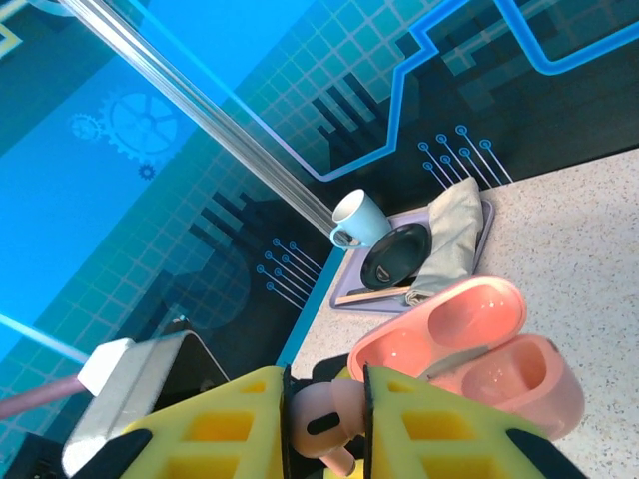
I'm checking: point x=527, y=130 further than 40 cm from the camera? Yes.
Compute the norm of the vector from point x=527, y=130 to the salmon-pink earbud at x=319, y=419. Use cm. It's about 58.6 cm.
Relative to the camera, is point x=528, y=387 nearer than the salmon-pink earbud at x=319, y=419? No.
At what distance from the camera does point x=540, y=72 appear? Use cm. Depth: 48.3 cm.
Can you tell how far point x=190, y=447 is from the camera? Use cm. 5.8 cm from the camera.
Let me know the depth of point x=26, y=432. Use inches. 22.7 in from the camera.
